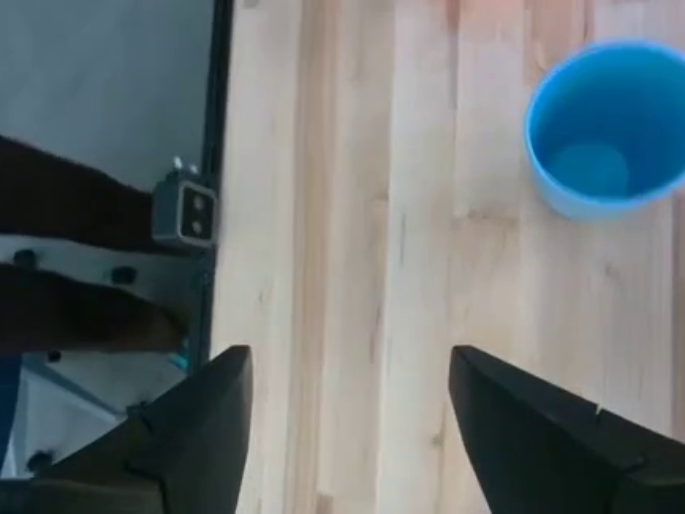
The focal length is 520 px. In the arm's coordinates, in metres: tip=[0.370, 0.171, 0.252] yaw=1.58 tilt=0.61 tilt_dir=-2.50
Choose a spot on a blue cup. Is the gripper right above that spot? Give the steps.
Blue cup: at (622, 106)
Going straight down, the gripper lands at: (481, 351)
Gap right in the image ≈ 0.086 m
Gap up in the image ≈ 0.137 m
Image right, in the arm's axes = (cos(yaw), sin(yaw)) = (cos(1.58), sin(1.58)) = (-0.009, 1.000)
Image up, in the arm's axes = (-sin(yaw), cos(yaw)) = (-1.000, -0.009)
Move = gap right × image right + gap up × image up = 0.086 × (-0.009, 1.000) + 0.137 × (-1.000, -0.009) = (-0.138, 0.085) m
New position = tip + move = (0.370, 0.171) + (-0.138, 0.085) = (0.232, 0.256) m
Distance to move = √((-0.138)² + 0.085²) = 0.162 m
Lined up (within 0.02 m)? 0.162 ≥ 0.02, so no
